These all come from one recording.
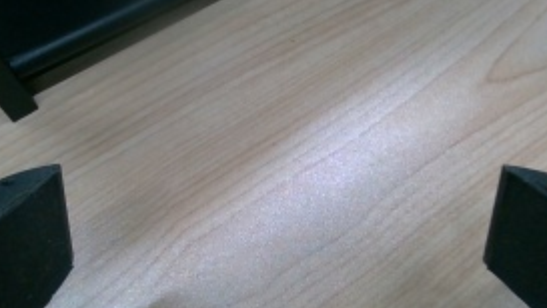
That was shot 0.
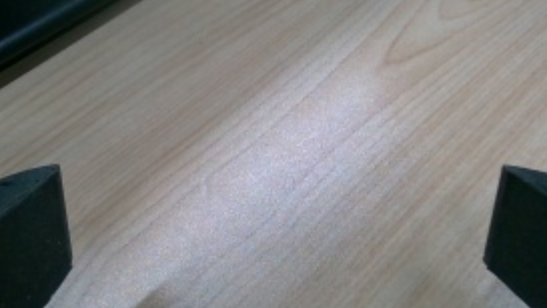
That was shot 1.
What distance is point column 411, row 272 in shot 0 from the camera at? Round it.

0.11 m

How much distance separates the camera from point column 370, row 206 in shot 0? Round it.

0.12 m

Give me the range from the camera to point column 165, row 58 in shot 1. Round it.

0.16 m

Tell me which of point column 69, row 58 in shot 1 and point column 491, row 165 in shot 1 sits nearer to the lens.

point column 491, row 165 in shot 1

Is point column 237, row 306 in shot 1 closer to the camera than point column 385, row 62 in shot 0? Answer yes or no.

yes

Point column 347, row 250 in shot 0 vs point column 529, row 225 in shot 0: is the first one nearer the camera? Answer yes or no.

no

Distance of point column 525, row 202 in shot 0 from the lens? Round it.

0.08 m

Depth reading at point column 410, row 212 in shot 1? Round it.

0.12 m

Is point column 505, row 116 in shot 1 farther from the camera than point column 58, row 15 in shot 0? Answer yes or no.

no

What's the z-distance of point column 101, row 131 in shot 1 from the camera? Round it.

0.14 m

